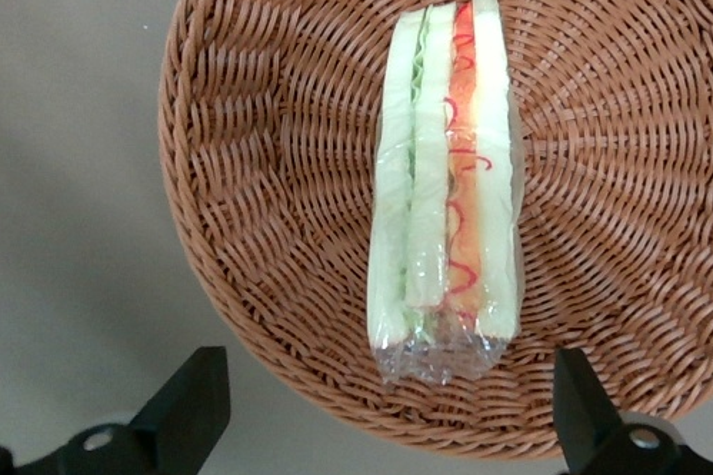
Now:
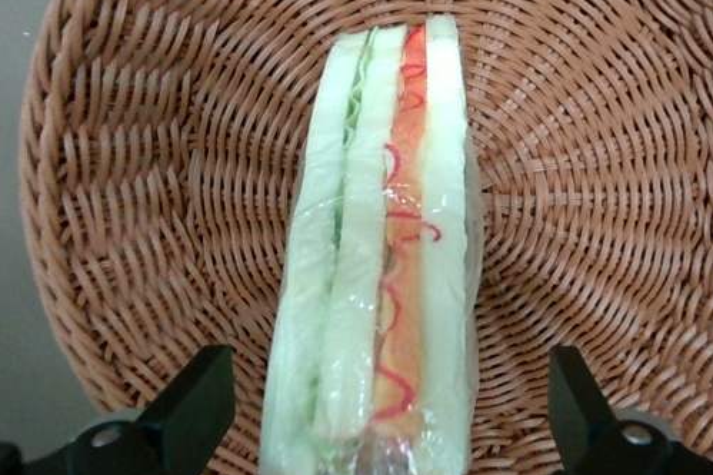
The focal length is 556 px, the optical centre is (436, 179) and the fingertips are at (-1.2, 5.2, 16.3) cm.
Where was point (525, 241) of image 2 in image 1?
[560, 178]
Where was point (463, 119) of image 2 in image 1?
[506, 76]
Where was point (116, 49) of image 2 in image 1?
[226, 35]
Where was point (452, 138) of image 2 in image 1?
[497, 91]
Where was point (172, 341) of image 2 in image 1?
[275, 269]
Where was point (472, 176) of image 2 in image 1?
[514, 119]
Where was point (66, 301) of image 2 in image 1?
[198, 235]
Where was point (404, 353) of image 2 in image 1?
[468, 248]
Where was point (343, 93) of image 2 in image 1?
[408, 60]
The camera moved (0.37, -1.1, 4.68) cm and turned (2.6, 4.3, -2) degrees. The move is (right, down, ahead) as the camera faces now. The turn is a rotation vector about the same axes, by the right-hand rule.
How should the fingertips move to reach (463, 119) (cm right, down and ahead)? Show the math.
Same point in image 1: (506, 76)
Lens distortion: small
Corrected for the turn = (506, 76) rotated by (-2.6, -4.3, 2) degrees = (467, 104)
Parallax in y = 104 - 119 = -15 px
Pixels from centre = 104 - 179 = -75 px
Depth = (focal length · move down - pixels from centre · move ahead) / parallax = (556 · (-1.1) - (-75) · 4.68) / (-15) = (-611.6 - (-351)) / (-15) = -260.6 / (-15) = 17.4 cm
Right of the camera = (x - centre x) · depth / focal length = (463 - 436) · 17.4 / 556 = 0.8 cm
Down from the camera = (y - centre y) · depth / focal length = (119 - 179) · 17.4 / 556 = -1.9 cm
Offset = (right, down, depth) - fingertips = (0.8, -1.9, 17.4) - (-1.2, 5.2, 16.3) = (2.0, -7.1, 1.1) cm
If I closed now, would that point be between the fingertips? no
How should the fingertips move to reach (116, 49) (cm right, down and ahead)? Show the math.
Same point in image 1: (226, 35)
Lens distortion: small
Corrected for the turn = (226, 35) rotated by (-2.6, -4.3, 2) degrees = (184, 49)
Parallax in x = 184 - 116 = 68 px
Pixels from centre = 184 - 436 = -252 px
Depth = (focal length · move right - pixels from centre · move ahead) / parallax = (556 · 0.37 - (-252) · 4.68) / 68 = (205.72 - (-1179.36)) / 68 = 1385.08 / 68 = 20.4 cm
Right of the camera ≈ -11.9 cm
Down from the camera ≈ -4.8 cm
Offset = (right, down, depth) - fingertips = (-11.9, -4.8, 20.4) - (-1.2, 5.2, 16.3) = (-10.7, -10.0, 4.1) cm
If I closed now, would that point be between the fingertips? no
